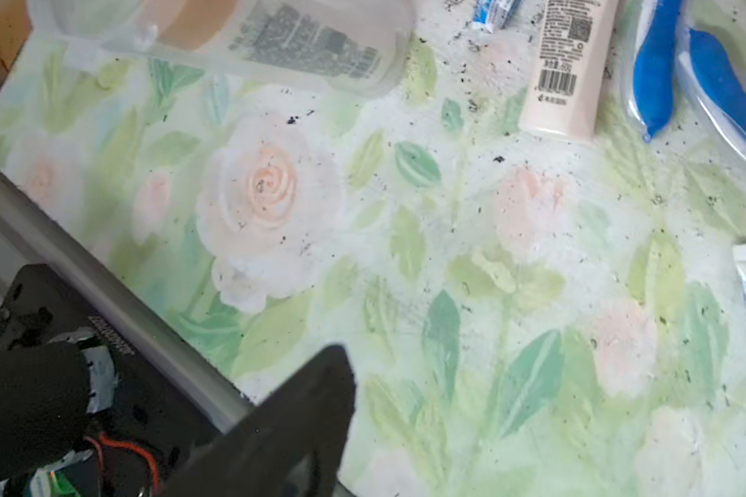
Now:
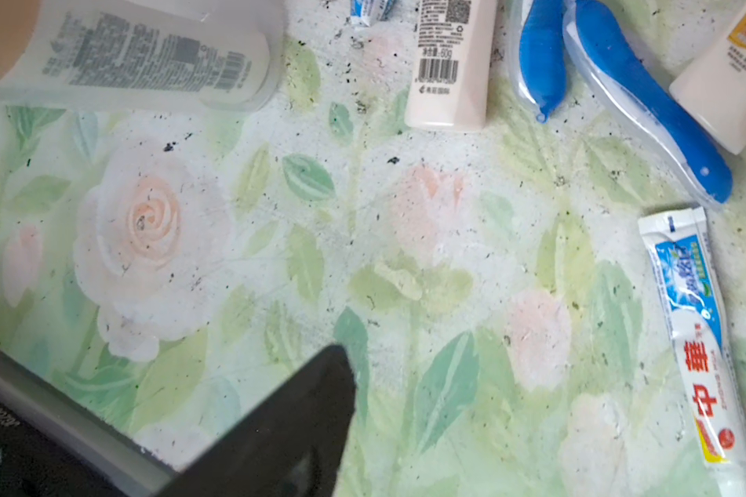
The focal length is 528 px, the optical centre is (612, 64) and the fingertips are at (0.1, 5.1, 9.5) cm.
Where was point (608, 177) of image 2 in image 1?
[705, 202]
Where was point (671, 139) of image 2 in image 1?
out of view
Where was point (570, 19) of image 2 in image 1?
[684, 49]
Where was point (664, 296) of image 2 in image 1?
out of view
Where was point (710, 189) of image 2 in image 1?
out of view
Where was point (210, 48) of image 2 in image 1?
[353, 42]
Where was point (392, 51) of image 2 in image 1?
[507, 58]
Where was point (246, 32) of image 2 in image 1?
[380, 28]
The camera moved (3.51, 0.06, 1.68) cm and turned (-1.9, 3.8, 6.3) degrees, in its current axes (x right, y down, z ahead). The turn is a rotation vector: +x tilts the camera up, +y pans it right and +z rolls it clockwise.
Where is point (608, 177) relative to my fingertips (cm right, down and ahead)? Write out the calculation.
Match in image 1: (705, 202)
Lens distortion: small
With the camera's turn undone = (705, 202) rotated by (1.9, -3.8, -6.3) degrees = (682, 173)
Shift in x = 682 - 608 = 74 px
Pixels from centre = 682 - 612 = 70 px
Depth = (focal length × move right - pixels from centre × move ahead) / shift = (528 × 3.51 - 70 × 1.68) / 74 = (1853.28 - 117.6) / 74 = 1735.68 / 74 = 23.5 cm
Right of the camera ≈ -0.2 cm
Down from the camera ≈ 4.7 cm
From the fingertips = (right, down, depth) - fingertips = (-0.2, 4.7, 23.5) - (0.1, 5.1, 9.5) = (-0.3, -0.4, 14.0) cm
If I closed now, would that point be between the fingertips? no
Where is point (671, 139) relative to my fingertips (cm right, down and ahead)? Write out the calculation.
Match in image 1: out of view, so can't triangulate
Depth by eye ≈ 22.1 cm
Right of the camera ≈ 2.5 cm
Down from the camera ≈ 2.9 cm
From the fingertips = (right, down, depth) - fingertips = (2.5, 2.9, 22.1) - (0.1, 5.1, 9.5) = (2.4, -2.2, 12.6) cm
If I closed now, would that point be between the fingertips? no
